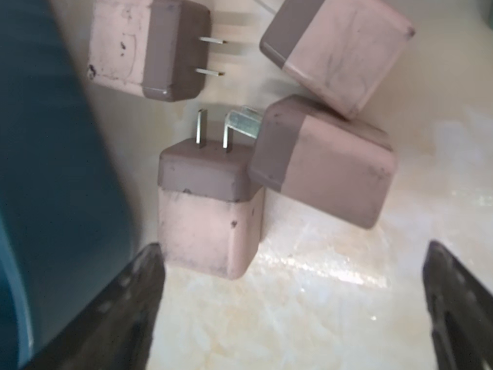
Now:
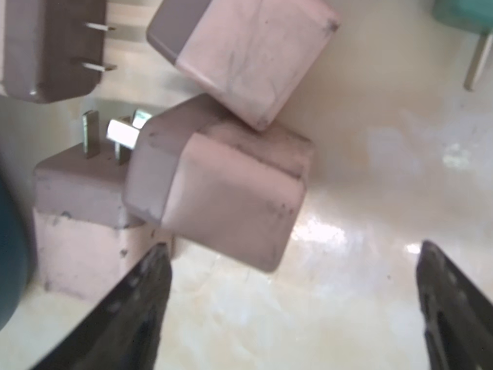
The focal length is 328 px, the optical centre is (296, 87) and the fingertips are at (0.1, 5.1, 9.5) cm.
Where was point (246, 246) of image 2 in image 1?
[350, 205]
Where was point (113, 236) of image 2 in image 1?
[225, 209]
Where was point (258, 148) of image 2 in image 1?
[354, 130]
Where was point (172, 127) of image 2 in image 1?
[289, 110]
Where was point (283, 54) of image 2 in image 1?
[372, 56]
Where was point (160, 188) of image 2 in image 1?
[281, 157]
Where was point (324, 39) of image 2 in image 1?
[404, 42]
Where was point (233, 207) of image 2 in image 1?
[340, 172]
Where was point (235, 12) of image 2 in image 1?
[333, 24]
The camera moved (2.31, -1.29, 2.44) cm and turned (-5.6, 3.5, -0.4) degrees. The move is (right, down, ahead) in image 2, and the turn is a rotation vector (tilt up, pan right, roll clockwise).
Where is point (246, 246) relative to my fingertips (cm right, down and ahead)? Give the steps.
In image 1: (350, 205)
Lens distortion: small
Without the rotation = (350, 205) rotated by (5.6, -3.5, 0.4) degrees = (328, 169)
Disparity in x = 328 − 246 = 82 px
Pixels from centre = 328 − 296 = 32 px
Depth = (focal length × move right − pixels from centre × move ahead) / disparity = (328 × 2.31 − 32 × 2.44) / 82 = (757.68 − 78.08) / 82 = 679.6 / 82 = 8.3 cm
Right of the camera ≈ -1.3 cm
Down from the camera ≈ 3.8 cm
Offset = (right, down, depth) − fingertips = (-1.3, 3.8, 8.3) − (0.1, 5.1, 9.5) = (-1.4, -1.3, -1.2) cm
Would the fingertips close on that exact spot? maybe
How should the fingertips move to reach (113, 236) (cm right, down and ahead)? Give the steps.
In image 1: (225, 209)
Lens distortion: small
Without the rotation = (225, 209) rotated by (5.6, -3.5, 0.4) degrees = (206, 175)
Disparity in x = 206 − 113 = 93 px
Pixels from centre = 206 − 296 = -90 px
Depth = (focal length × move right − pixels from centre × move ahead) / disparity = (328 × 2.31 − (-90) × 2.44) / 93 = (757.68 − (-219.6)) / 93 = 977.28 / 93 = 10.5 cm
Right of the camera ≈ -5.9 cm
Down from the camera ≈ 4.5 cm
Offset = (right, down, depth) − fingertips = (-5.9, 4.5, 10.5) − (0.1, 5.1, 9.5) = (-6.0, -0.6, 1.0) cm
Would the fingertips close on that exact spot? no
